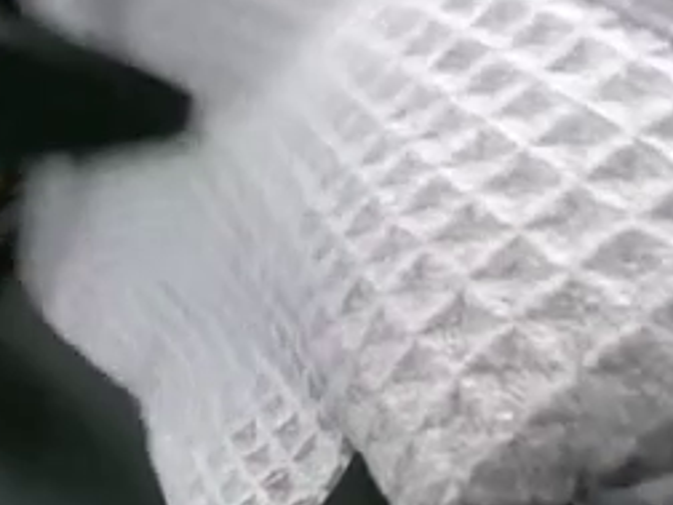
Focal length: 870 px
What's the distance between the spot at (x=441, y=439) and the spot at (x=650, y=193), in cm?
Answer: 3.0 cm
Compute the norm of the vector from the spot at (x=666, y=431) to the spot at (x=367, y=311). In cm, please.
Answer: 3.4 cm
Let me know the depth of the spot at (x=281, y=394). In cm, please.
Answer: 11.4 cm
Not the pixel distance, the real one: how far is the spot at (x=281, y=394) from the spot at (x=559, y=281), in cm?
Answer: 4.5 cm
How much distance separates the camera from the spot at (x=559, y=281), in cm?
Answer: 8.3 cm
